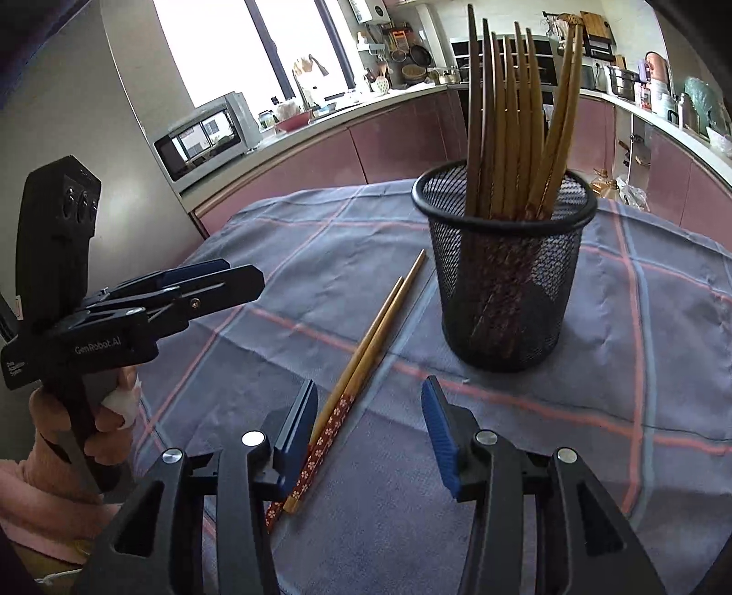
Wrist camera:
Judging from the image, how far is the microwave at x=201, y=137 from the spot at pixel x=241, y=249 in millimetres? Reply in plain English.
It comes to 672 mm.
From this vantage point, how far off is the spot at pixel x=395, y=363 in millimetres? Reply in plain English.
About 173 mm from the camera.
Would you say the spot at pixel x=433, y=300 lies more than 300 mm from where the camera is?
no
